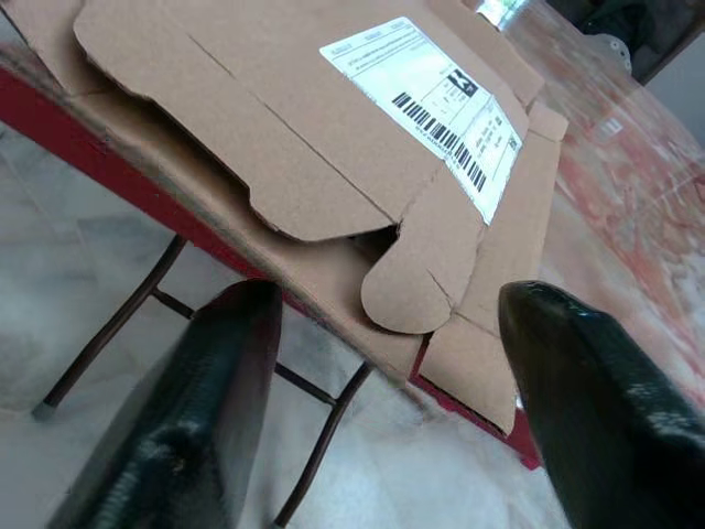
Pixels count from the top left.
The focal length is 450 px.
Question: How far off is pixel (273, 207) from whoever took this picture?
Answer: I'd estimate 10 cm.

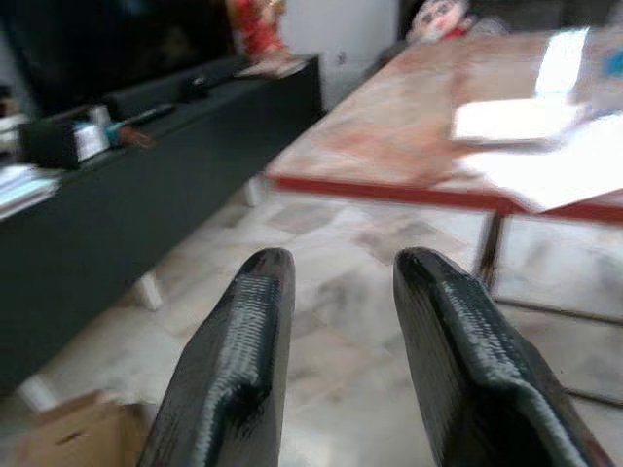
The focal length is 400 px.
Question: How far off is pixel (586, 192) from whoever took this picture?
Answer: I'd estimate 29 cm.

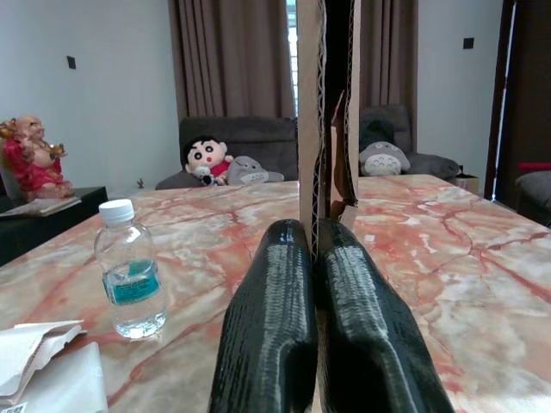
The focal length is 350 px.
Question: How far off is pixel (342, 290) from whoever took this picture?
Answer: I'd estimate 6 cm.

